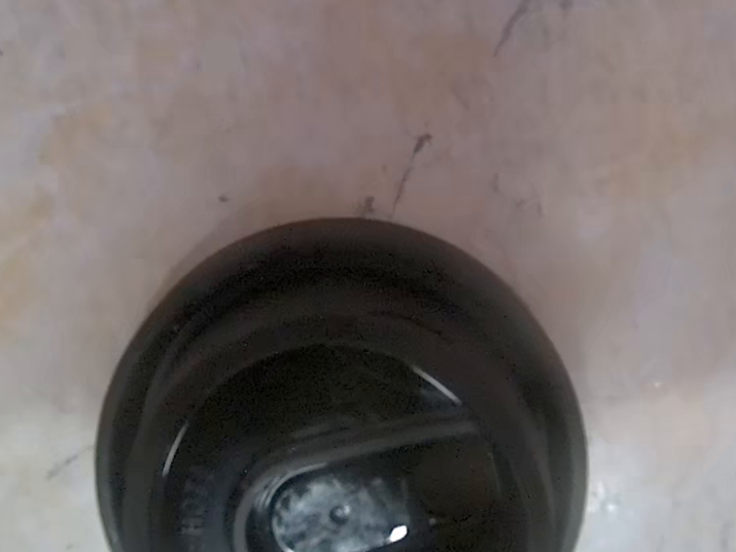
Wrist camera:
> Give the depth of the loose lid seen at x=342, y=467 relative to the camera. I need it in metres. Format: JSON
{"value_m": 0.105}
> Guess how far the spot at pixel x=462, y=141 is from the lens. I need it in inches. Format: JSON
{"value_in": 4.5}
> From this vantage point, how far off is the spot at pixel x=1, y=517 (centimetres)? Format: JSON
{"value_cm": 12.8}
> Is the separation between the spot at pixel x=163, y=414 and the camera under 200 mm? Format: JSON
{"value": true}
